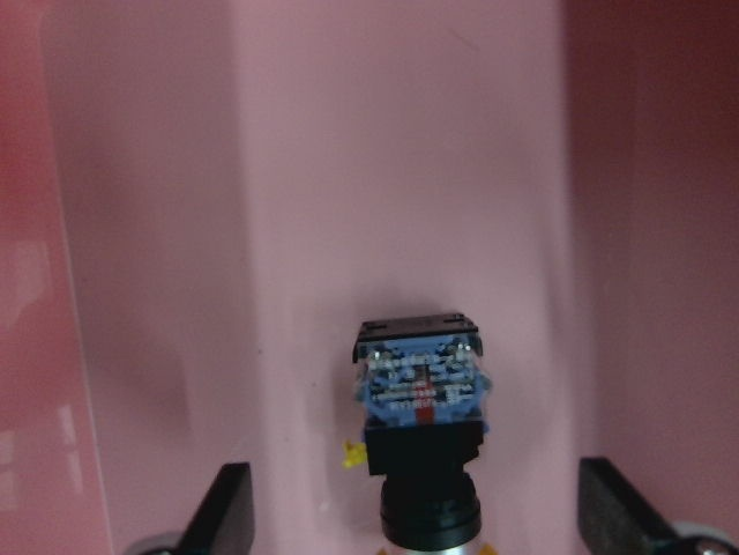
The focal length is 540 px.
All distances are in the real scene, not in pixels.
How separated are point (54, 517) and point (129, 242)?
99 mm

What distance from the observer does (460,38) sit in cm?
15.6

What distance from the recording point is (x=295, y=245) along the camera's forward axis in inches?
6.53

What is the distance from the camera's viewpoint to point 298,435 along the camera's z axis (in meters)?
0.175

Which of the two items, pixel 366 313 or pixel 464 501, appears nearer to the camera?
pixel 464 501

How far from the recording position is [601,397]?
17.1 centimetres

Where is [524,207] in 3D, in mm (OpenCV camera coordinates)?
(47, -22, 163)

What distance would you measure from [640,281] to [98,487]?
0.188 m

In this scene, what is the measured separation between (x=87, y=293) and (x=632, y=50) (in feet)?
0.593

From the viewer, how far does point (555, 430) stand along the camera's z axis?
0.566ft

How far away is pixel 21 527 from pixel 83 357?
0.067m

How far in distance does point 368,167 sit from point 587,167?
0.065 metres

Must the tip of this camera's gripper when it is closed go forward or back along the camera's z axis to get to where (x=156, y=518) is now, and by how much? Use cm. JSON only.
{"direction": "forward", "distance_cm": 2.0}

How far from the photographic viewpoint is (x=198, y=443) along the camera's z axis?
0.176m

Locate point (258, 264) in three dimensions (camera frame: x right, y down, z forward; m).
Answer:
(-0.035, -0.005, 0.167)

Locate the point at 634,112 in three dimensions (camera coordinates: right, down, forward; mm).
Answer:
(78, -49, 158)

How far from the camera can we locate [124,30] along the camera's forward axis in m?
0.158

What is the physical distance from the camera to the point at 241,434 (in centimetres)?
17.5

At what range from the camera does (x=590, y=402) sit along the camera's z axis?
0.561 feet

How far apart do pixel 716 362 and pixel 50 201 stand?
0.213m

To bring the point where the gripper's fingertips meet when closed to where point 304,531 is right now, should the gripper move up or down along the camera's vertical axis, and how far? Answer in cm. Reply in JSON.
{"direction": "down", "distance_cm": 2.7}

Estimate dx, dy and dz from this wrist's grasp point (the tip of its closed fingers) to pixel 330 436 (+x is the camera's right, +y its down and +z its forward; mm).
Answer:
(-25, -7, 14)

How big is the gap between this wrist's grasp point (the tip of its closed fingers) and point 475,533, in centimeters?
2.4
